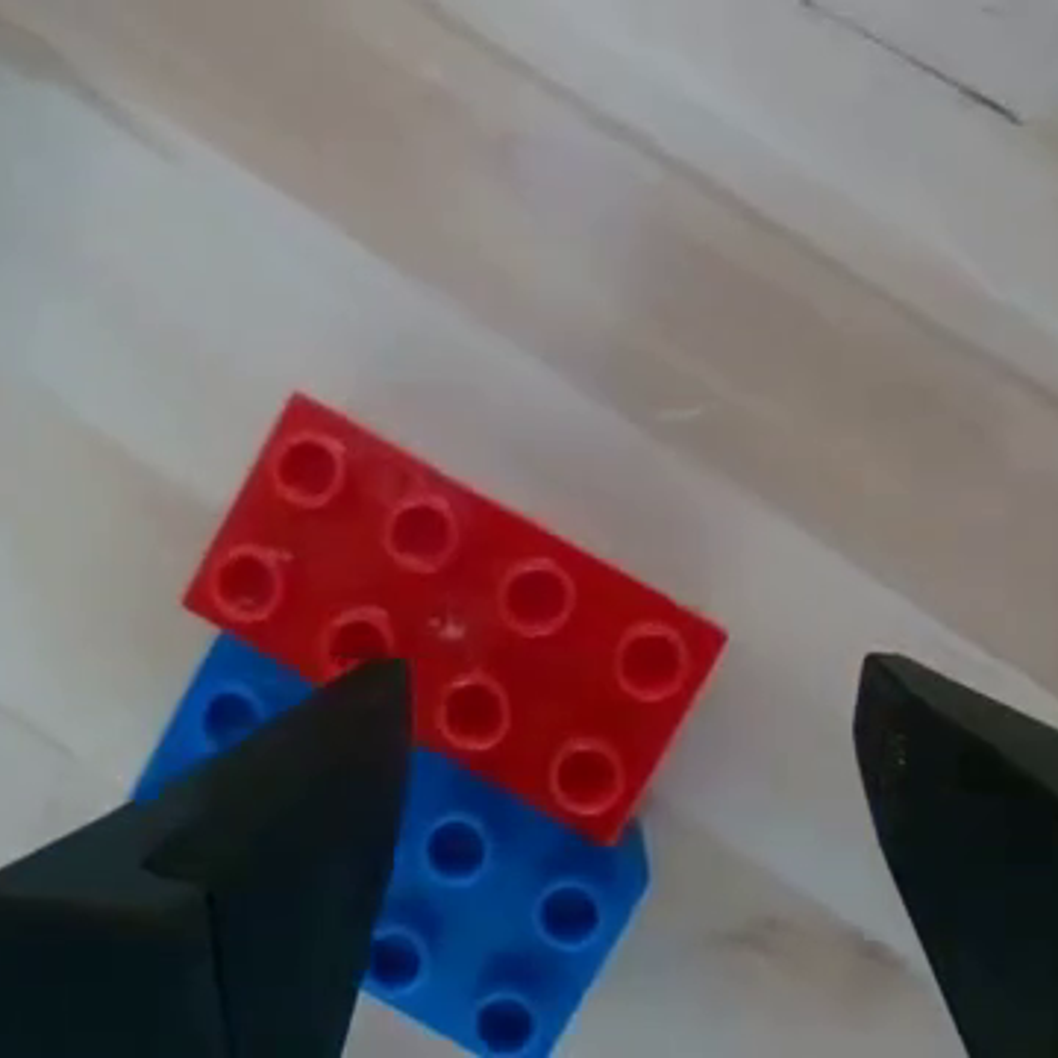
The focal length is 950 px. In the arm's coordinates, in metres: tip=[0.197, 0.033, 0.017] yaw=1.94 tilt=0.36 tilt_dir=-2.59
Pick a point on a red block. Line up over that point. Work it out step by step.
Red block: at (368, 562)
Where the gripper would land: (639, 685)
Error right in the image ≈ -0.034 m
Error up in the image ≈ 0.015 m
Image right, in the arm's axes = (cos(yaw), sin(yaw)) = (cos(1.94), sin(1.94)) = (-0.361, 0.933)
Image up, in the arm's axes = (-sin(yaw), cos(yaw)) = (-0.933, -0.361)
Move = error right × image right + error up × image up = -0.034 × (-0.361, 0.933) + 0.015 × (-0.933, -0.361) = (-0.002, -0.037) m
New position = tip + move = (0.197, 0.033) + (-0.002, -0.037) = (0.195, -0.004) m
Distance to move = √((-0.002)² + (-0.037)²) = 0.037 m
Lined up to begin with (within 0.02 m)? 0.037 ≥ 0.02, so no
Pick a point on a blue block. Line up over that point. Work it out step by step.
Blue block: at (512, 897)
Where the gripper would land: (639, 685)
Error right in the image ≈ -0.016 m
Error up in the image ≈ -0.027 m
Image right, in the arm's axes = (cos(yaw), sin(yaw)) = (cos(1.94), sin(1.94)) = (-0.361, 0.933)
Image up, in the arm's axes = (-sin(yaw), cos(yaw)) = (-0.933, -0.361)
Move = error right × image right + error up × image up = -0.016 × (-0.361, 0.933) + (-0.027) × (-0.933, -0.361) = (0.031, -0.005) m
New position = tip + move = (0.197, 0.033) + (0.031, -0.005) = (0.228, 0.028) m
Distance to move = √(0.031² + (-0.005)²) = 0.031 m
Lined up to begin with (within 0.02 m)? 0.031 ≥ 0.02, so no
